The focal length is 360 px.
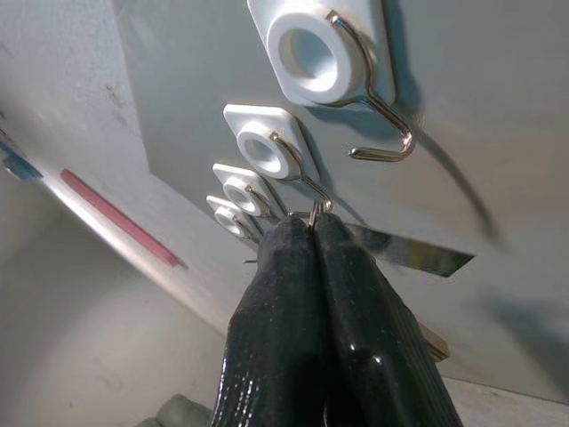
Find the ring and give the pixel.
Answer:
(312, 213)

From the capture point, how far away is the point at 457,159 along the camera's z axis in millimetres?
119

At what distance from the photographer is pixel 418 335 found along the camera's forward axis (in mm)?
61

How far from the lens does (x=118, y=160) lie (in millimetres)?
486

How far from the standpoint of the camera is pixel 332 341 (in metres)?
0.061

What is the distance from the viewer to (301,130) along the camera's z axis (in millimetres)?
164

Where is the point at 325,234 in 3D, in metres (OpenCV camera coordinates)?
(0.010, 0.006, 0.082)

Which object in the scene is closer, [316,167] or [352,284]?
[352,284]

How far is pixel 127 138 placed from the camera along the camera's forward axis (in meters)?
0.379

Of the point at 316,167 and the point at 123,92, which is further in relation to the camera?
the point at 123,92

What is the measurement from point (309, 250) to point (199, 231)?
432 millimetres

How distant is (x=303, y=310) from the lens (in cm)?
6.1

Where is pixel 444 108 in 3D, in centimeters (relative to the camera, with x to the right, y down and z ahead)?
(4.9, -3.1, 10.8)

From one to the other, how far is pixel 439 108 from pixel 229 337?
0.300 feet

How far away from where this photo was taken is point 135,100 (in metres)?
0.284

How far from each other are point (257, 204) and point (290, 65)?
128 millimetres

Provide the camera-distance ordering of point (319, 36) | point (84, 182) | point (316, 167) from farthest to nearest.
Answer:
point (84, 182) > point (316, 167) > point (319, 36)

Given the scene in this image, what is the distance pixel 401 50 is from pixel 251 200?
0.155 m
